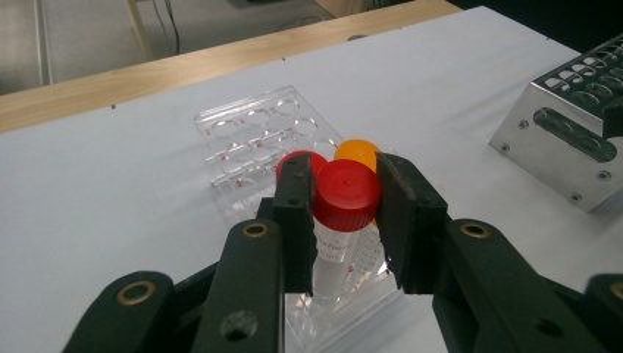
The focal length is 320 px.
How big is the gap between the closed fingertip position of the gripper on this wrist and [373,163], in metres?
0.019

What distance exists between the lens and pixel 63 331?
0.620ft

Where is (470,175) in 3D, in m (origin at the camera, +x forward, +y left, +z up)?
(0.292, -0.148, 0.000)

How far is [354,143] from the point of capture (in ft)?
0.425

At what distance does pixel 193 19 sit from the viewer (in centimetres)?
190.5

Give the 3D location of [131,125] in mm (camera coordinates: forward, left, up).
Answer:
(307, 173, 48)

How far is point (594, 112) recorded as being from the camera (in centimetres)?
24.4

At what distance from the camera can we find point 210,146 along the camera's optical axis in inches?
7.86

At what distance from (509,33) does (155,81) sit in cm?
51.9

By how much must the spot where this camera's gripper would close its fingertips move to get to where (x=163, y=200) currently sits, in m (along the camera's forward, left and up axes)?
(0.141, 0.128, -0.013)

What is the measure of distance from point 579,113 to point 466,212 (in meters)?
0.115

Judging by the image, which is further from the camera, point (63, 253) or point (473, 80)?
point (473, 80)

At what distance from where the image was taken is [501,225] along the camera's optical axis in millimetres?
259

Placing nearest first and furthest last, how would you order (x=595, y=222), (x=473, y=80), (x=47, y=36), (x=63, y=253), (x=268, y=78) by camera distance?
(x=63, y=253) < (x=595, y=222) < (x=268, y=78) < (x=473, y=80) < (x=47, y=36)

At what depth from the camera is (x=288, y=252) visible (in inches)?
3.02

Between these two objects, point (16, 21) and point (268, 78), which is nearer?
point (268, 78)

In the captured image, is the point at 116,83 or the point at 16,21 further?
the point at 16,21

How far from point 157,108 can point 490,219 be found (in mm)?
330

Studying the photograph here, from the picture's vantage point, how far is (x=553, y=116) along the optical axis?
26.5 cm

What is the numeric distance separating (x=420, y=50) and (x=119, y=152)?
38.8cm

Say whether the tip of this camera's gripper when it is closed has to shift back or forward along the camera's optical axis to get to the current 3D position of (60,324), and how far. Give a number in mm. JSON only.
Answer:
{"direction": "forward", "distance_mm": 79}

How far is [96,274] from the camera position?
0.697ft

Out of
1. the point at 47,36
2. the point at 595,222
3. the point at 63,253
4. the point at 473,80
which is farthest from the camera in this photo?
the point at 47,36

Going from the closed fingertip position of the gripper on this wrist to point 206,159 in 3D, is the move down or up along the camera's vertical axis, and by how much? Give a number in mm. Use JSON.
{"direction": "up", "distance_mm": 21}

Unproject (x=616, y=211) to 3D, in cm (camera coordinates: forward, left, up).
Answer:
(27.7, -26.8, -3.1)

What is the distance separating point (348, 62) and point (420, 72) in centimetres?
9.2

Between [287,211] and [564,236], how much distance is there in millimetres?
283
